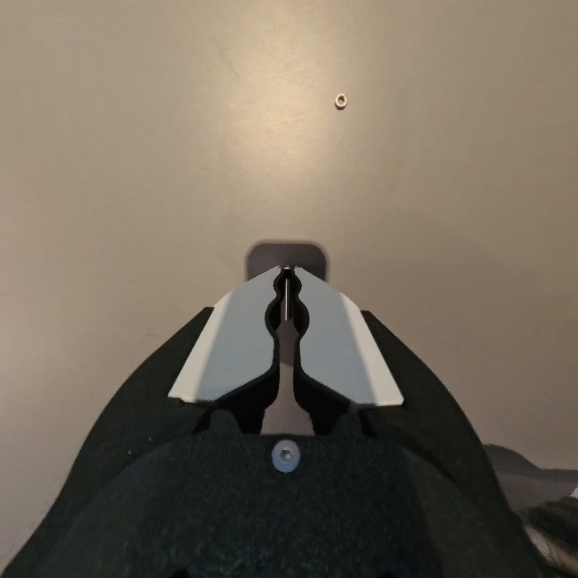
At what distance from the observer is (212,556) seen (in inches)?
1.48

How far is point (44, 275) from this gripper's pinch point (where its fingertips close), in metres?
0.144

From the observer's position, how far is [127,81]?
4.44 inches

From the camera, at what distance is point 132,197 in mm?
131

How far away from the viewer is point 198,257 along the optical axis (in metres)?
0.143

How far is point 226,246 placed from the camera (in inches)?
5.54

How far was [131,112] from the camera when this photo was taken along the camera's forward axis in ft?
0.384

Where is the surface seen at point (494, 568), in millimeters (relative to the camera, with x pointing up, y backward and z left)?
(-43, -37, -31)

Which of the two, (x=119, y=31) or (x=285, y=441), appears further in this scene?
(x=119, y=31)

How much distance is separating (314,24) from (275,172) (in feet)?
0.204

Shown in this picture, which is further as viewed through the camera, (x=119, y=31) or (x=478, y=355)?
(x=478, y=355)

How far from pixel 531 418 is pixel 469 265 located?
0.497 feet

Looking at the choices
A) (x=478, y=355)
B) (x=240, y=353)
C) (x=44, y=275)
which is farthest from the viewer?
(x=478, y=355)

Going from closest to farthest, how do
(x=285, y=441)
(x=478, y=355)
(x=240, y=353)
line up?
(x=285, y=441) < (x=240, y=353) < (x=478, y=355)

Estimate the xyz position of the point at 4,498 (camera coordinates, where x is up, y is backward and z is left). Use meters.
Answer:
(-0.181, -0.210, 0.246)

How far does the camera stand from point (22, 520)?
0.221 metres

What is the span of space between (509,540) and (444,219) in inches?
5.39

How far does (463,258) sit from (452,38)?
107 millimetres

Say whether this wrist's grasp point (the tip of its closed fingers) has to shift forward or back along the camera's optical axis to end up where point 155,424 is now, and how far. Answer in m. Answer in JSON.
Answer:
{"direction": "back", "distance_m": 0.086}

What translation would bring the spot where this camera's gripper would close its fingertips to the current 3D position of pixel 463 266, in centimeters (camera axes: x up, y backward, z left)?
(0.4, -0.5, -10.7)

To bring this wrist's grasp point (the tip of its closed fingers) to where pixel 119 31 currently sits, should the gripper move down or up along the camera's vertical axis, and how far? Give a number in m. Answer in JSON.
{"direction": "up", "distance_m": 0.104}

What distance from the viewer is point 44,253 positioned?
139 millimetres

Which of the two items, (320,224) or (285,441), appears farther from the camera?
(320,224)

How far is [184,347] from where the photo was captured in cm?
7.8

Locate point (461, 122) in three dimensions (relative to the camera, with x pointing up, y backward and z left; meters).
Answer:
(0.084, -0.122, -0.087)

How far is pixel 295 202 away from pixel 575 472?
13.41 inches

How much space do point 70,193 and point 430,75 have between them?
0.191 metres
